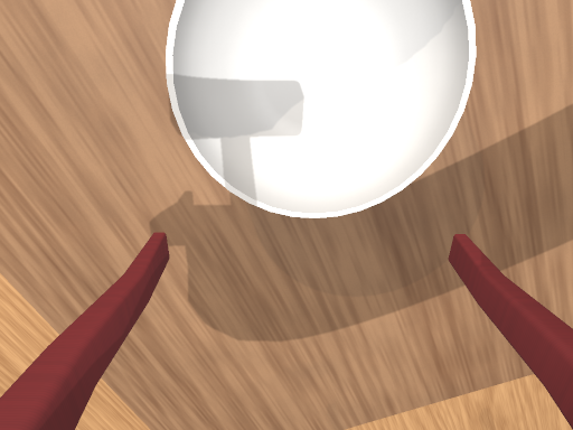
* **fingers to point <381, 78> forward along the tool axis:** 3.4 inches
* **the bowl near <319, 95> offset from the fingertips along pointing direction:** 3.4 inches
* **pre-approach gripper alignment for the bowl near <319, 95>:** Right: 0.4 inches / up: 1.6 inches
* **up/down move to align with point <224, 273> (tool frame):** Down: 3.0 inches
* **Vertical end effector aim correction toward point <381, 78> (wrist cam):** Up
